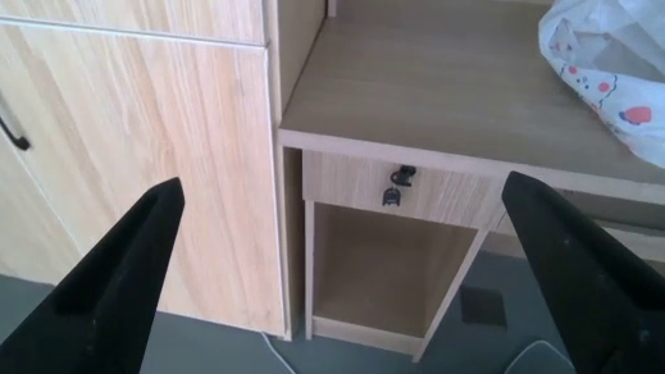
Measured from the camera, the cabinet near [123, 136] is 590 mm away.
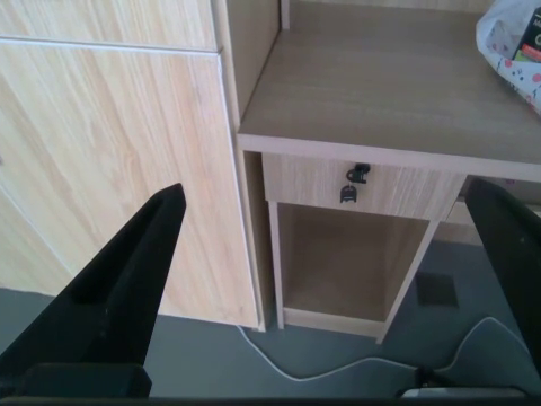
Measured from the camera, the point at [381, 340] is 953 mm away.
